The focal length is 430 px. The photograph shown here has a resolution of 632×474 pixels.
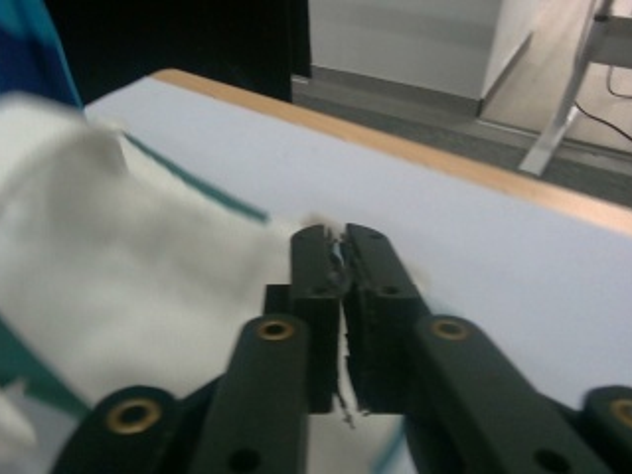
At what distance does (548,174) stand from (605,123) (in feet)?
1.403

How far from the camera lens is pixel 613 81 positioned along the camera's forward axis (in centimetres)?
183.1

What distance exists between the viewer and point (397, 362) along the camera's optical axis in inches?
3.11

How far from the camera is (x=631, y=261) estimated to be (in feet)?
1.058

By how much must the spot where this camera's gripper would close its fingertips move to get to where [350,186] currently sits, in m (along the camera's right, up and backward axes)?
(0.027, 0.053, -0.283)

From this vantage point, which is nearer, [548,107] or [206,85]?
[206,85]

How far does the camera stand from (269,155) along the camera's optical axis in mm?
437

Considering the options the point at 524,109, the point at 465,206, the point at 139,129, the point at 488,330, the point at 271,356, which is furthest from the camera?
the point at 524,109

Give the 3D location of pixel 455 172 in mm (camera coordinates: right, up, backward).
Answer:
(137, 63, -428)

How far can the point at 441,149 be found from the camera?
1.548m

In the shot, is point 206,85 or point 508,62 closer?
point 206,85

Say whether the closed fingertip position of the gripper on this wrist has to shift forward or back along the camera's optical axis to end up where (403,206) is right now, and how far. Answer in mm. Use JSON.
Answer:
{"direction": "forward", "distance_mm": 262}

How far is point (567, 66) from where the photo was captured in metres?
1.956

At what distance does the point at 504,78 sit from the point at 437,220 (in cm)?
176.7

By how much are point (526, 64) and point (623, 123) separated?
1.770ft

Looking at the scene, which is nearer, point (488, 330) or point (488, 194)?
point (488, 330)

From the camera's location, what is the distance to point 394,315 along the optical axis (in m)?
0.078

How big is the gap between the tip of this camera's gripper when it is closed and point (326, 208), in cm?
26.5

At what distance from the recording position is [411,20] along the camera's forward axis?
5.219ft

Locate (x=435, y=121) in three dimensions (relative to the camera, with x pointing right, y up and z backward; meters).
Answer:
(0.457, 0.443, -1.664)

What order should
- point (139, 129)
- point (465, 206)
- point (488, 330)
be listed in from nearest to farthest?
point (488, 330) < point (465, 206) < point (139, 129)

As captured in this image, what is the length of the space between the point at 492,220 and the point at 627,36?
1.392 m

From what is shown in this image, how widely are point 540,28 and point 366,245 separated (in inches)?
104.90

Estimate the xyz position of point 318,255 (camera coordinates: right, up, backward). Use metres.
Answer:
(0.001, -0.004, -0.095)

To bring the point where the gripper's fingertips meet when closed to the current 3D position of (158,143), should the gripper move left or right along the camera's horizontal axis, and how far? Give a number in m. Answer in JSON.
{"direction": "left", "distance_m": 0.176}

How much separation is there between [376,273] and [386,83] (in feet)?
6.085

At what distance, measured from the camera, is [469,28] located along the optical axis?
1.495 metres
